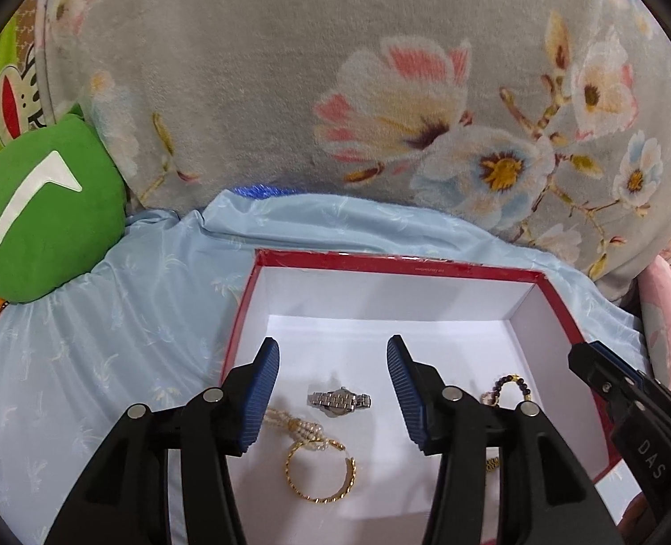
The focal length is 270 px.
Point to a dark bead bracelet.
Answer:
[512, 382]

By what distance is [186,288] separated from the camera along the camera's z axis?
288 millimetres

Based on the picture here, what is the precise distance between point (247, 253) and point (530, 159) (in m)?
0.411

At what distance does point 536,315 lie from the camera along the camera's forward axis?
0.264 metres

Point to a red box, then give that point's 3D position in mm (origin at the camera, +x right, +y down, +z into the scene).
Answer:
(398, 264), at (58, -7, 248)

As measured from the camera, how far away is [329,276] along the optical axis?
0.833 feet

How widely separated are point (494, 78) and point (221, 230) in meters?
0.403

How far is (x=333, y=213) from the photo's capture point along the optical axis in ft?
1.159

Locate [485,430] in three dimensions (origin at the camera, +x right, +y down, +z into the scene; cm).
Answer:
(4.1, 4.3, 5.8)

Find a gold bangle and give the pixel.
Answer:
[322,475]

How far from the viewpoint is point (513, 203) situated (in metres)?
0.348

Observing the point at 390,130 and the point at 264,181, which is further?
the point at 264,181

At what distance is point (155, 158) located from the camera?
1.051 feet

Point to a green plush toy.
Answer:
(42, 218)

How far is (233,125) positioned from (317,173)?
13.2cm

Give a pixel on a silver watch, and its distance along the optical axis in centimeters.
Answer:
(340, 401), 20.9 centimeters

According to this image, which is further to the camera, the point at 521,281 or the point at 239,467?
the point at 521,281

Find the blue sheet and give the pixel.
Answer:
(109,338)

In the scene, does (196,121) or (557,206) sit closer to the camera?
(196,121)

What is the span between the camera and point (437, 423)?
0.067 m

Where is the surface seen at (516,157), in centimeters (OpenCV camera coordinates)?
(24.3, -15.3, 28.6)

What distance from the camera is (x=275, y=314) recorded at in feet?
0.947

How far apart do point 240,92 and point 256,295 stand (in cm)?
24.0
